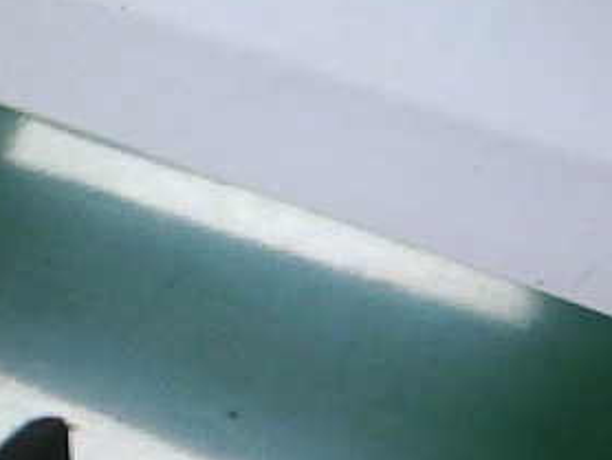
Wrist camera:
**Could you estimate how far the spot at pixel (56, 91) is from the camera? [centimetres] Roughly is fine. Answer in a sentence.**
Measured from the camera, the spot at pixel (56, 91) is 39 centimetres away.

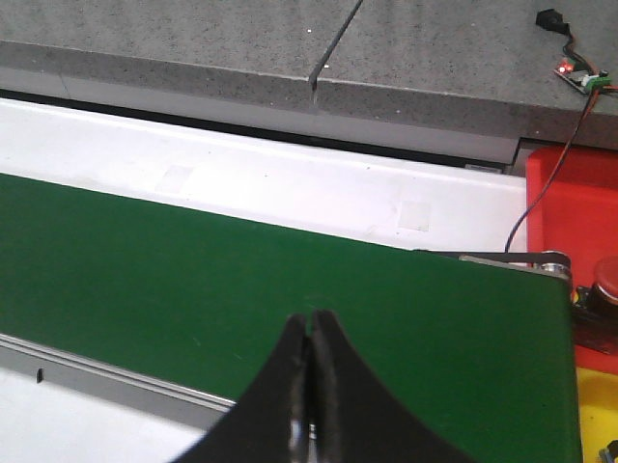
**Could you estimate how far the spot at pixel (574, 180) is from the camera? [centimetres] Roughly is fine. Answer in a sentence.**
Measured from the camera, the spot at pixel (574, 180) is 50 centimetres away.

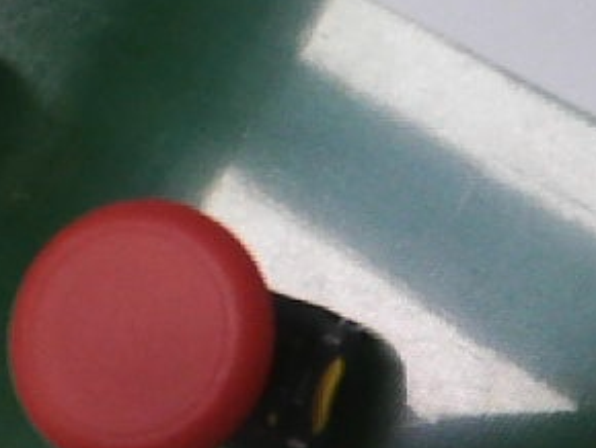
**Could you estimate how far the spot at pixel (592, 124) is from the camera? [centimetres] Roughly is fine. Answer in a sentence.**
Measured from the camera, the spot at pixel (592, 124) is 19 centimetres away.

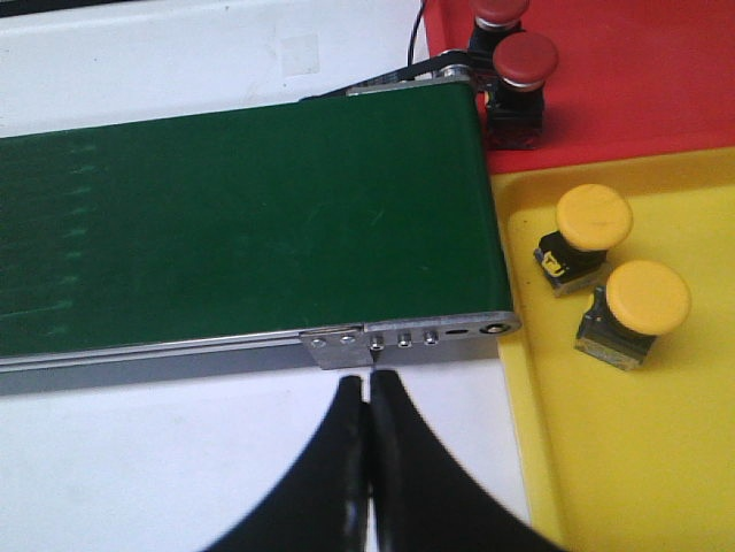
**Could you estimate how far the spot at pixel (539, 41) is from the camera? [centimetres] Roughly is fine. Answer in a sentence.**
Measured from the camera, the spot at pixel (539, 41) is 34 centimetres away.

